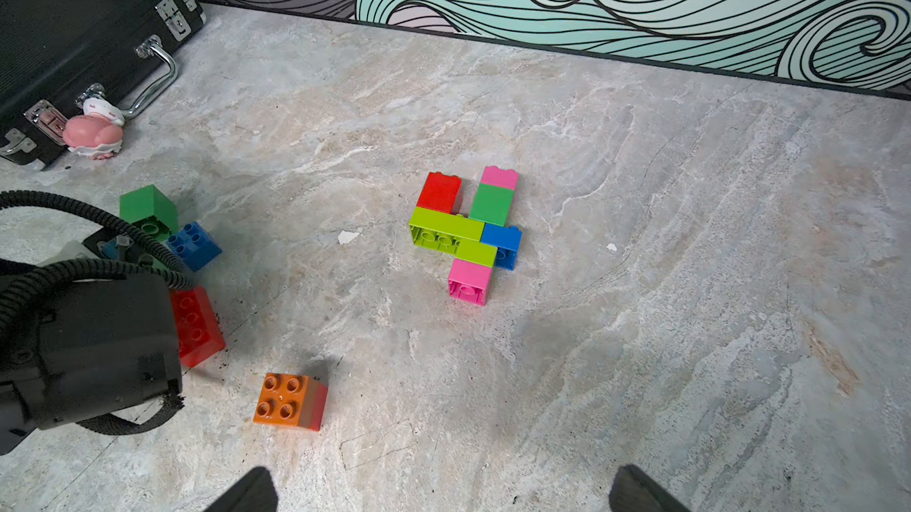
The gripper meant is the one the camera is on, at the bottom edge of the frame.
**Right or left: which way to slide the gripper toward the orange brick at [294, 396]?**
Looks like left.

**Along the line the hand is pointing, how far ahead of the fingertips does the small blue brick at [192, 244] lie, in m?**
Around 0.239 meters forward.

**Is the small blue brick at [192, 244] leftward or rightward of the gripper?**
Easy: left.

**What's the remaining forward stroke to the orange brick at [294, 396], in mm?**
Roughly 117 millimeters ahead of the tips.

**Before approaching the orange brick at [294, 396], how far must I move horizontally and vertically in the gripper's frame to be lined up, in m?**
The gripper should go 0.097 meters left and 0.078 meters down.

